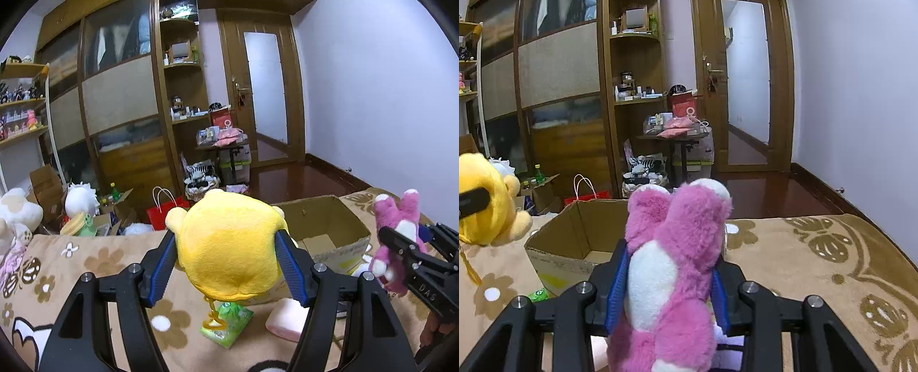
Prompt: Tell me the distance between the spot at pixel (735, 324) and the box at (581, 234). Tell me briefly.
Response: ~355 mm

Prompt: What's the distance to the box at (581, 234) from the camera position? Tell me briefly.
Response: That's 352 mm.

Prompt: Guess how far the spot at pixel (735, 324) is from the lens. Tell me briefly.
Response: About 63 mm from the camera.

